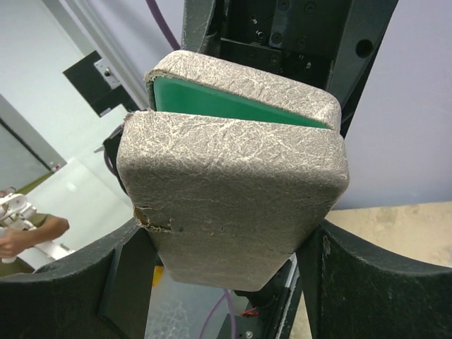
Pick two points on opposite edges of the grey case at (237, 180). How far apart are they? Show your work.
True size ≈ 6.7 cm
Edge pixels: (119, 148), (331, 206)
Apparent size = sqrt((331 - 119)^2 + (206 - 148)^2) = 220 px
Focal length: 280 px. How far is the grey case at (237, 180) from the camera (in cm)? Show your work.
Distance from the camera = focal length * true size / apparent size = 280 * 6.7 / 220 = 8.5 cm
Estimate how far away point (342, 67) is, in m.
0.14
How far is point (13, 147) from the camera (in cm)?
200.3
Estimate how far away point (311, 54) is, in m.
0.17
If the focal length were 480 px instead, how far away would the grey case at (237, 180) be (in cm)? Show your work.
Distance from the camera = focal length * true size / apparent size = 480 * 6.7 / 220 = 14.6 cm
